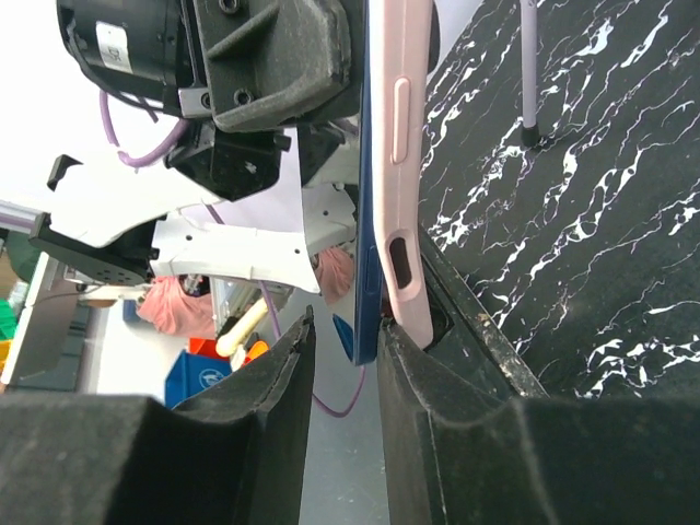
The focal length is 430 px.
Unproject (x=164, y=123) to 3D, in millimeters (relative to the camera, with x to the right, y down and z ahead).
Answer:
(-135, -105, 310)

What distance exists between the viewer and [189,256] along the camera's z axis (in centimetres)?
46.5

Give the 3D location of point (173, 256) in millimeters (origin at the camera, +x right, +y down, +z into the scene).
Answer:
(-191, -11, 461)

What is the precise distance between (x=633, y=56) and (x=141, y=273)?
21.82 inches

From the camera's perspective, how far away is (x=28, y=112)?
1.926ft

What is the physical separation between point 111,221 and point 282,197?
43.9cm

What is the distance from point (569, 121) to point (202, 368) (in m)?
2.306

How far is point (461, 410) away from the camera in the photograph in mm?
70

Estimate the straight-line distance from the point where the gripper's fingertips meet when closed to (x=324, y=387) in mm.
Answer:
590

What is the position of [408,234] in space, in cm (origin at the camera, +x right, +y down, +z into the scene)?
(1.4, -0.8, 10.4)

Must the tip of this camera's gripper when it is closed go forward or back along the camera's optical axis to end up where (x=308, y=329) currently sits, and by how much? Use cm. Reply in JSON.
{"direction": "back", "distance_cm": 2.3}

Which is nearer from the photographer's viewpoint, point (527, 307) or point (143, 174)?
point (143, 174)

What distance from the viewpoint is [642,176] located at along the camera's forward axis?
1.267 ft

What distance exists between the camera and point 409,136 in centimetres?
8.8

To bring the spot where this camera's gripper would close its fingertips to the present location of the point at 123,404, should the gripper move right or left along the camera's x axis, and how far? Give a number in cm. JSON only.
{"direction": "left", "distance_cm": 1.7}

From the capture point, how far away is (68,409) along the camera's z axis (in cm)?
3.4

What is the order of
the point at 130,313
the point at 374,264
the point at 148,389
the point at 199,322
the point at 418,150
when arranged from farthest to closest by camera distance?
the point at 130,313, the point at 148,389, the point at 199,322, the point at 374,264, the point at 418,150

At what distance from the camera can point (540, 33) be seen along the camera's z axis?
0.523 metres

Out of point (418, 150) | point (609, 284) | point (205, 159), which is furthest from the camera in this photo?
point (609, 284)

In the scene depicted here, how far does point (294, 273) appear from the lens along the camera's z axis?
1.630ft

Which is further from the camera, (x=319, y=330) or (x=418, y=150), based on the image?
(x=319, y=330)

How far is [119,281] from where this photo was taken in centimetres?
47.1

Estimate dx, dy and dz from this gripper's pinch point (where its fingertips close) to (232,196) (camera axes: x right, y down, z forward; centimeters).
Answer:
(-8.5, -7.1, 16.5)

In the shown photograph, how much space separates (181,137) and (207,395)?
0.858 feet

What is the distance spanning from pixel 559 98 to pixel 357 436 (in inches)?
19.95

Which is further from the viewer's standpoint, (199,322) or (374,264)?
(199,322)

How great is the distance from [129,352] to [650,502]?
2944 mm
